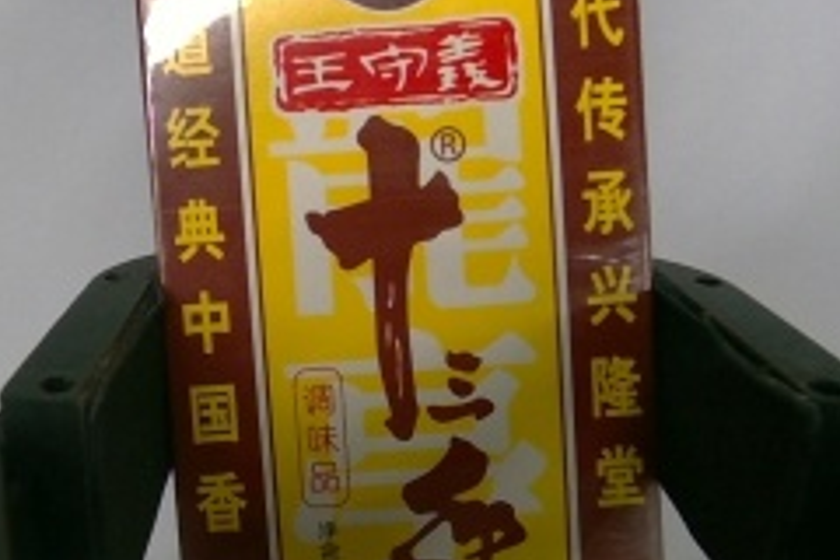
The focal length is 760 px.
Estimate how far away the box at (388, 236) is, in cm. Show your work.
Actual span ≈ 5.2 cm
Opposite edges: (160, 251), (645, 221)
Span in pixels = √((645 - 160)² + (251 - 221)²) = 486 px
Depth = focal length · actual span / span in pixels = 760 · 5.2 / 486 = 8.1 cm
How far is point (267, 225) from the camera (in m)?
0.08
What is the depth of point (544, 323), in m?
0.08
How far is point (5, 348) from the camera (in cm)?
16.9
